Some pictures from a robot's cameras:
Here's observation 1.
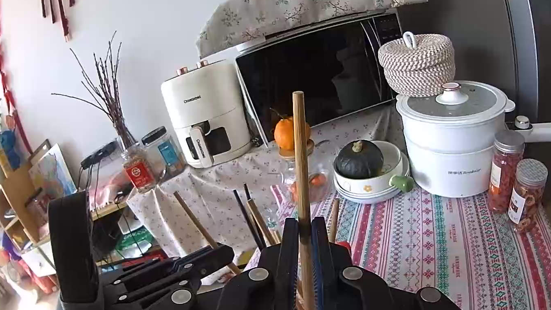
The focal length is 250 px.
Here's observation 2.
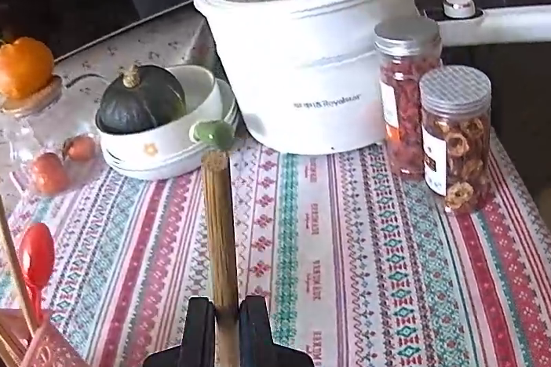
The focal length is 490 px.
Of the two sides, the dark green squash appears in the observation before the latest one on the right.
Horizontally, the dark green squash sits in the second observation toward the left.
